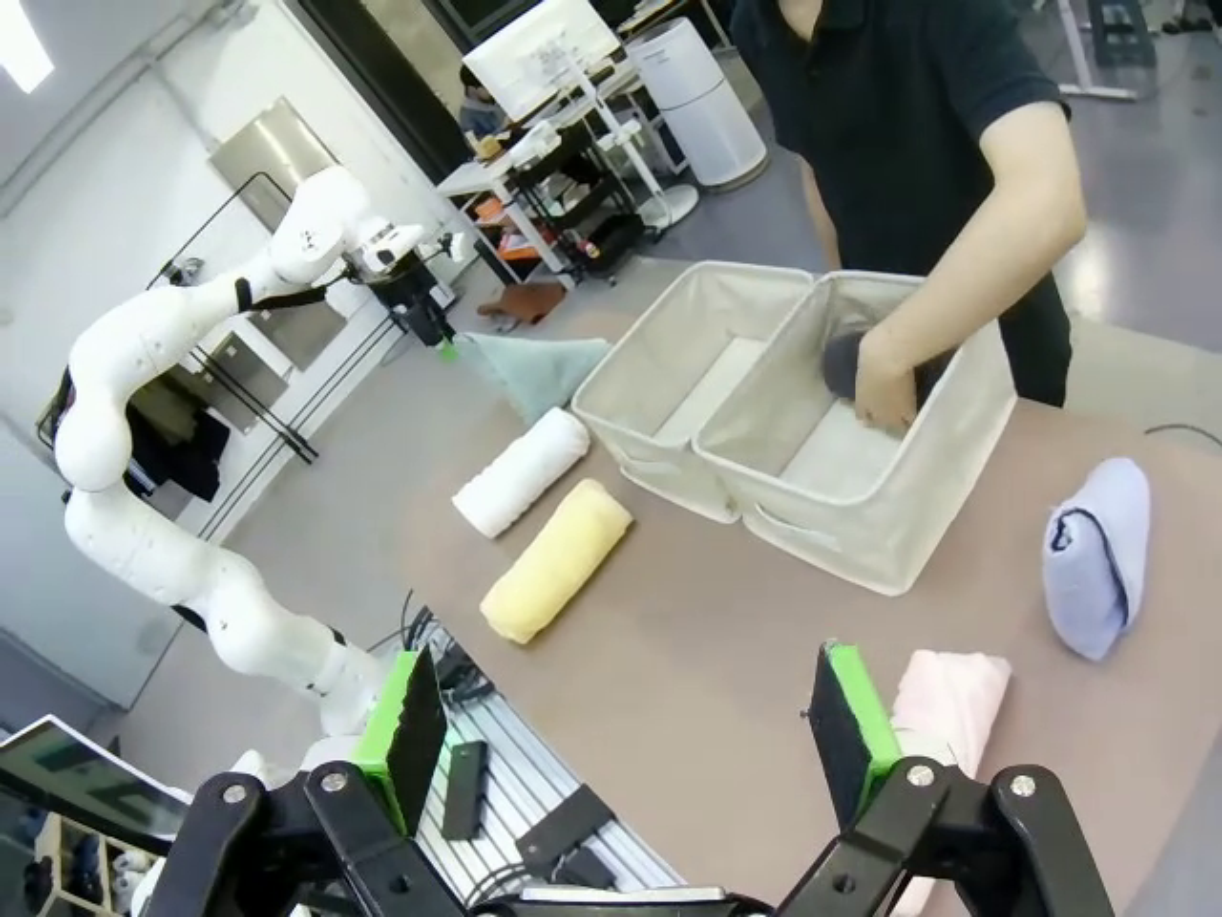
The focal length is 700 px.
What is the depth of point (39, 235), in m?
2.774
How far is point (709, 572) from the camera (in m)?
0.761
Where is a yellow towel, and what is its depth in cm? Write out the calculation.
Pixel: (587, 524)
Edge pixels: (499, 633), (610, 497)
Size in the image = √((610 − 499)² + (633 − 497)²) = 176 px
True size ≈ 21.0 cm
Distance from the camera = focal length × true size / size in the image = 700 × 21.0 / 176 = 83.5 cm
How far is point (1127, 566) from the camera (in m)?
0.423
